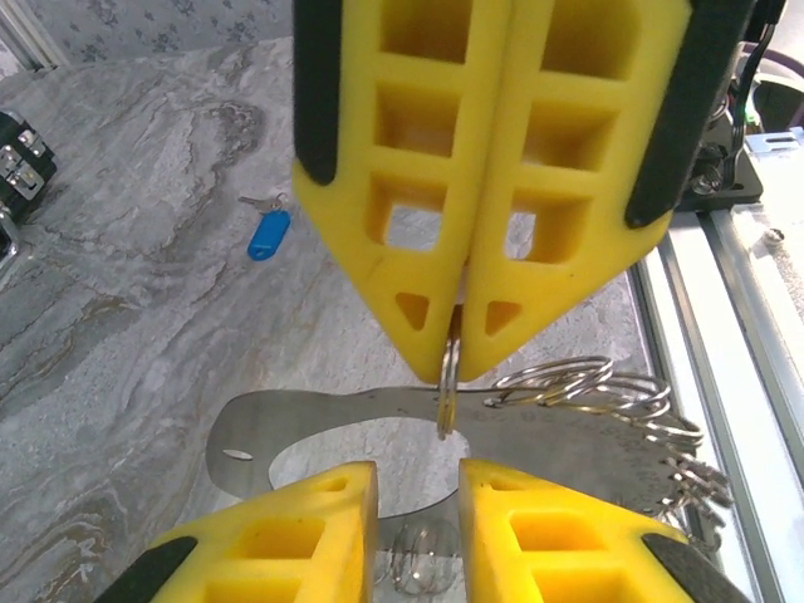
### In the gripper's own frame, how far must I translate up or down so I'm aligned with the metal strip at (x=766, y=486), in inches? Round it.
down by 4 in

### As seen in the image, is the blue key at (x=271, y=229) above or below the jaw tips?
above

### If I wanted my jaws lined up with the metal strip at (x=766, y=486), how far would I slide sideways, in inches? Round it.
right by 6 in

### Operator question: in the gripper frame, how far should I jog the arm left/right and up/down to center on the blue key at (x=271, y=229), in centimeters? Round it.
left by 11 cm, then down by 4 cm

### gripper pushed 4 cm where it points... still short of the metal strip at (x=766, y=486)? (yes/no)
yes

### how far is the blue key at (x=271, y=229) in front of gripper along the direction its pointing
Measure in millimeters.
~282 mm

